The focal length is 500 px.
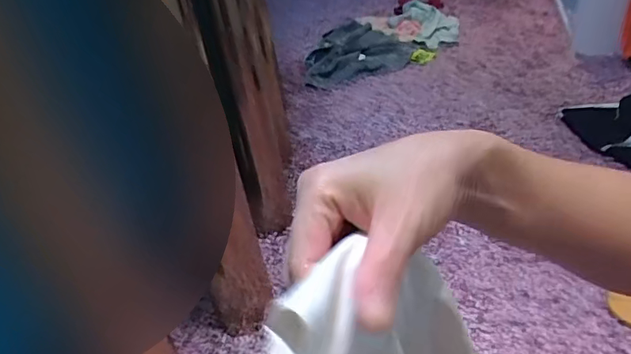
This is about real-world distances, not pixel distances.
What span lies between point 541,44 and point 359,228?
1410mm

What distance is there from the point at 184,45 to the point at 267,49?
58.8 centimetres

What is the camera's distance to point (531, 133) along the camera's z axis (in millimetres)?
1156

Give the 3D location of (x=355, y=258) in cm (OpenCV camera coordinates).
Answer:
(1.8, 3.8, 23.2)

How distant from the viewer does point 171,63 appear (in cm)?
57.8

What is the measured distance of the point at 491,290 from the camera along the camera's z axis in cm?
81.7

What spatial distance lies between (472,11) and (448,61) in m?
0.295

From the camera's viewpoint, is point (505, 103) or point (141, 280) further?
point (505, 103)

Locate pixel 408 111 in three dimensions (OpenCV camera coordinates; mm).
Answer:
(239, -171, 1297)

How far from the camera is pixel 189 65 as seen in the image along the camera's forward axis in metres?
0.596

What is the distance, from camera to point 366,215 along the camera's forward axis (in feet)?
0.791

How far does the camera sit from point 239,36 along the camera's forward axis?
0.845 m

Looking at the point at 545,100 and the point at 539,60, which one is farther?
the point at 539,60

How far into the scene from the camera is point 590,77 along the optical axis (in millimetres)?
1263

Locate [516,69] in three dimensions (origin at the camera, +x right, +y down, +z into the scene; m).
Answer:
(0.548, -0.292, 1.364)

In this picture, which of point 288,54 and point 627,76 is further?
point 288,54

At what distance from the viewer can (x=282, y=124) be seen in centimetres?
122.7

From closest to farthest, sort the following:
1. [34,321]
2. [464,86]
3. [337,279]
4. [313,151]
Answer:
[337,279]
[34,321]
[313,151]
[464,86]

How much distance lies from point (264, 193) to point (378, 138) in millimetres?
372

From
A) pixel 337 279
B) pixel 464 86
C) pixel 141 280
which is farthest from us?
pixel 464 86

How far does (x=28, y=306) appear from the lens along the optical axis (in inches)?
20.15

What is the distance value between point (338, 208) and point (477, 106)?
1136 millimetres

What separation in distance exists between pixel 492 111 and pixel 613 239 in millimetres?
995
